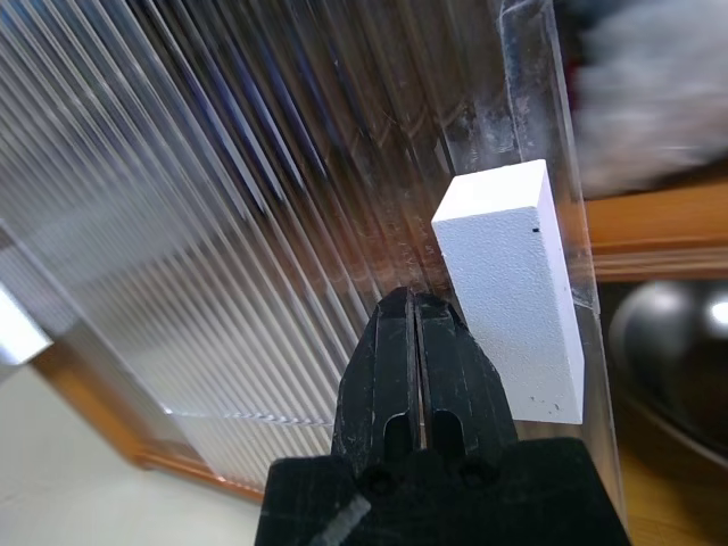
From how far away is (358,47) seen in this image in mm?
101

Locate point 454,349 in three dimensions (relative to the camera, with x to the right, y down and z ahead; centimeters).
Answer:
(1.8, 1.5, 8.4)

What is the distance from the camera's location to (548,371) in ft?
0.32

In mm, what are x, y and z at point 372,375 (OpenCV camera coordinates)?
(2, 18, 78)

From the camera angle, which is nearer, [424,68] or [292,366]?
[424,68]

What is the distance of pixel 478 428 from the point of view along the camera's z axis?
68 millimetres

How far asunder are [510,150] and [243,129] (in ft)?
0.25

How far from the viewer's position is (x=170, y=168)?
164 mm

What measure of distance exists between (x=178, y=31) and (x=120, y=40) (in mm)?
22

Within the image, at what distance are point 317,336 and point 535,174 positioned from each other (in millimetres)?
110

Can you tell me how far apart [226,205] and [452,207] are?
0.331ft

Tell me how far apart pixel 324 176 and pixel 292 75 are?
28mm

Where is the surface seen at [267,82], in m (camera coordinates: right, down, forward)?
(-0.024, -0.051, 0.118)

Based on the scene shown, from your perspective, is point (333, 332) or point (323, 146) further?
point (333, 332)

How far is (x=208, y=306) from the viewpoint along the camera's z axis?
0.21 metres

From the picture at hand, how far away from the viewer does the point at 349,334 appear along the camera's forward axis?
0.524 feet

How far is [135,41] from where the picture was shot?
0.426 ft

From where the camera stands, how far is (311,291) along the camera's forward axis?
16.3cm

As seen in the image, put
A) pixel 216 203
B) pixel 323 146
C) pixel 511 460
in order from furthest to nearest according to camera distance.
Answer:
pixel 216 203, pixel 323 146, pixel 511 460

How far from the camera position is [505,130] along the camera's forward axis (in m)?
0.10

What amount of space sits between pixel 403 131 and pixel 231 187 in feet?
0.25

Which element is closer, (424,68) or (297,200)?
(424,68)

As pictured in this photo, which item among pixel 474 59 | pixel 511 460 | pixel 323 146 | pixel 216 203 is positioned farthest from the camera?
pixel 216 203
